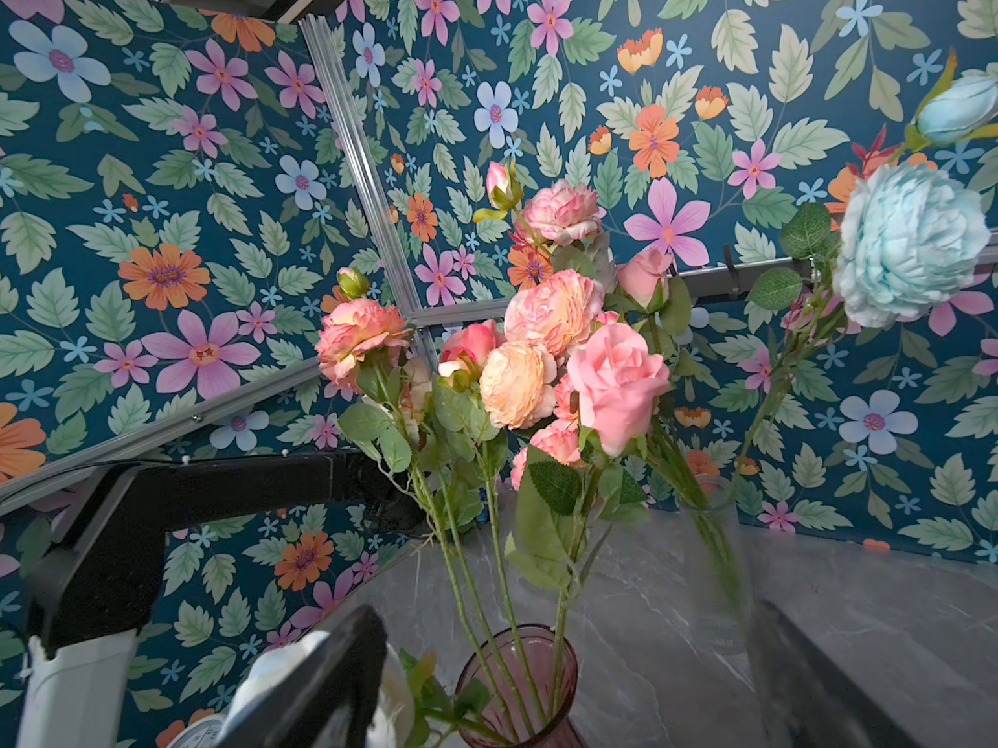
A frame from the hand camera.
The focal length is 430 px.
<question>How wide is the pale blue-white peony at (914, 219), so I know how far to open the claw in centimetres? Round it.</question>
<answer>Around 7 centimetres.</answer>
